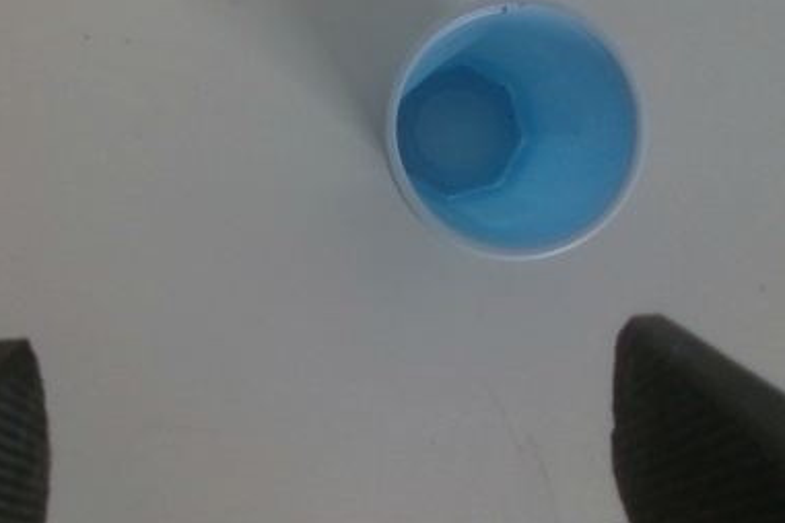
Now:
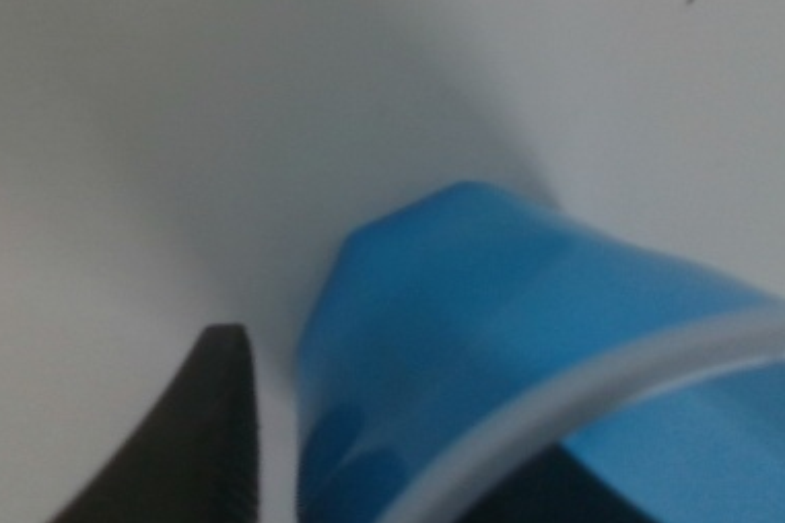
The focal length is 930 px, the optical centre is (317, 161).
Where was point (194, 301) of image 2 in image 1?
[342, 97]
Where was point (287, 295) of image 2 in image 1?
[379, 98]
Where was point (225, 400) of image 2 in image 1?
on the gripper
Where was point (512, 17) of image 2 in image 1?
out of view
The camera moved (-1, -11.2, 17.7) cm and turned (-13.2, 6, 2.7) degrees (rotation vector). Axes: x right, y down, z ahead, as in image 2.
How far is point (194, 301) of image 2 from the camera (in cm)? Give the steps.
Same point in image 1: (342, 97)
Lens distortion: small
Corrected for the turn = (342, 97) rotated by (13.2, -6, -2.7) degrees = (235, -125)
Parallax in y = -125 - 301 = -426 px
Pixels from centre = -125 - 161 = -286 px
Depth = (focal length * move down - pixels from centre * move ahead) / parallax = (930 * (-11.2) - (-286) * 17.7) / (-426) = (-10416 - (-5062.2)) / (-426) = -5353.8 / (-426) = 12.6 cm
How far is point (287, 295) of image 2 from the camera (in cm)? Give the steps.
Same point in image 1: (379, 98)
Lens distortion: small
Corrected for the turn = (379, 98) rotated by (13.2, -6, -2.7) degrees = (273, -125)
Parallax in y = -125 - 295 = -420 px
Pixels from centre = -125 - 161 = -286 px
Depth = (focal length * move down - pixels from centre * move ahead) / parallax = (930 * (-11.2) - (-286) * 17.7) / (-420) = (-10416 - (-5062.2)) / (-420) = -5353.8 / (-420) = 12.7 cm
